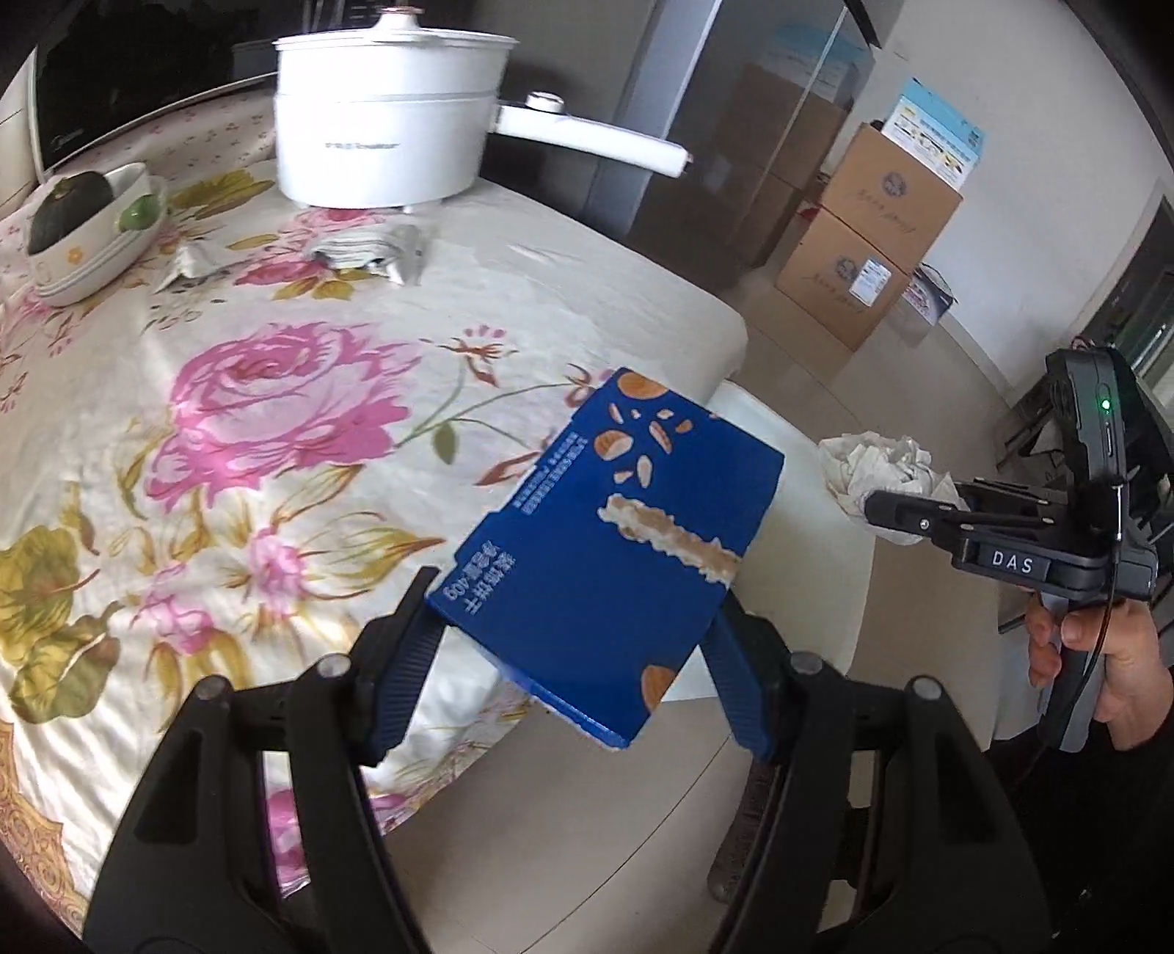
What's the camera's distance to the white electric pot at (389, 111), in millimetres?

Depth: 254 millimetres.

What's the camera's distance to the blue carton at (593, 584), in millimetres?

Depth: 97 millimetres.

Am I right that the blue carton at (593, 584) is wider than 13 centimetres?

No.

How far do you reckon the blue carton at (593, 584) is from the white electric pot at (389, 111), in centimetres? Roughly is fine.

Roughly 37 centimetres in a straight line.

